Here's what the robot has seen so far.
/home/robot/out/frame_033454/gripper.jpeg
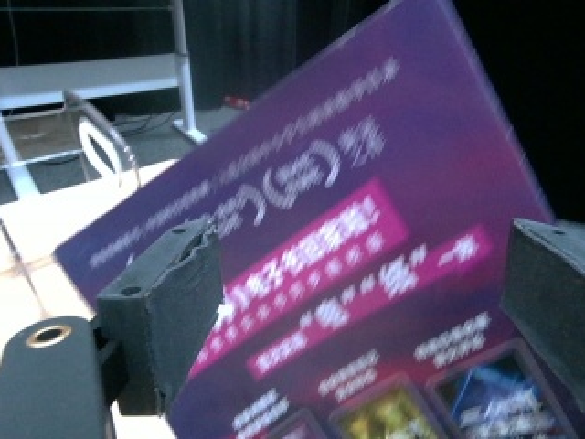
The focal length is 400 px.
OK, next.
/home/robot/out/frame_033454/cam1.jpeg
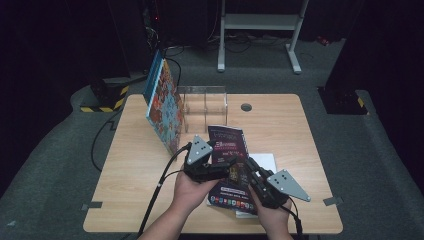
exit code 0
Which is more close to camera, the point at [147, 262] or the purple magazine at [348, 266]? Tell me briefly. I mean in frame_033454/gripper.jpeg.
Should be the point at [147, 262].

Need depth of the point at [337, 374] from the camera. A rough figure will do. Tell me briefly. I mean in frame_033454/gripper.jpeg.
Roughly 0.15 m from the viewpoint.

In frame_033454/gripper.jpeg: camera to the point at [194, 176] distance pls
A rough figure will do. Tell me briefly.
Approximately 0.16 m.

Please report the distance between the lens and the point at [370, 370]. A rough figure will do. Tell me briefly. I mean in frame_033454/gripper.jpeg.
Roughly 0.15 m from the viewpoint.

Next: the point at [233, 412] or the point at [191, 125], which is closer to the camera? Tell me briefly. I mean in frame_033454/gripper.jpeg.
Looks like the point at [233, 412].

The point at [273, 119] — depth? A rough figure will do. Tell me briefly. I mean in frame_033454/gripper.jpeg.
Maybe 0.15 m.

